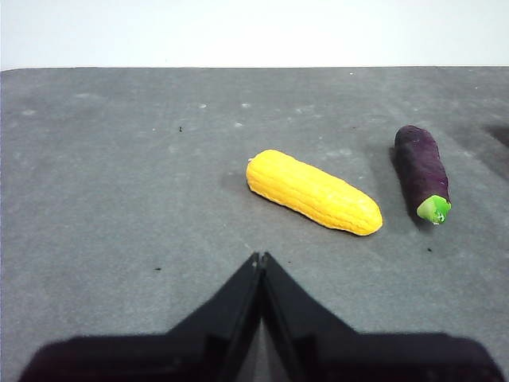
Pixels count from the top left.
**Which of left or right would make the claim 'the eggplant isn't on the gripper's ___' a lie, judging by the camera view?
A. left
B. right**
B

**If this photo were mirrored by mistake, on which side of the eggplant would the yellow corn cob appear, right or left?
A. left
B. right**
B

